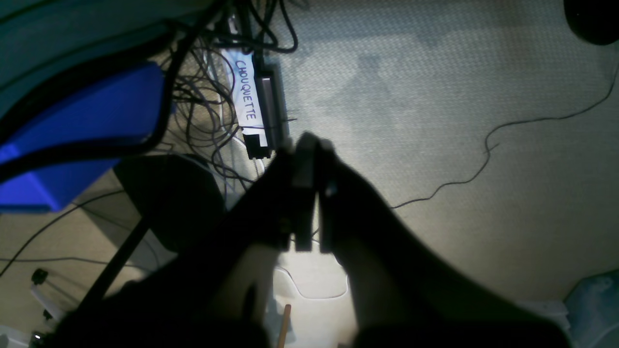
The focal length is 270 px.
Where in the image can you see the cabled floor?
(435, 120)

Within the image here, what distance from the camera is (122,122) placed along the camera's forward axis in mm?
173

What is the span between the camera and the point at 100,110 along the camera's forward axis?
0.160 metres

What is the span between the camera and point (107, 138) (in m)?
0.160

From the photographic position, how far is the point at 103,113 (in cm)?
16.1
